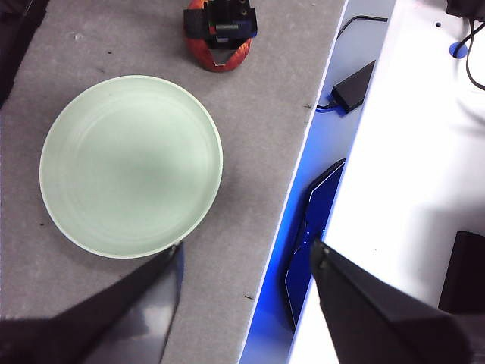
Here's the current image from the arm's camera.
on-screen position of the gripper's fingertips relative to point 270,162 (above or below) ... Below.
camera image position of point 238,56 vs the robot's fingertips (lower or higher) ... Higher.
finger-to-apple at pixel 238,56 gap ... 28.5 cm.
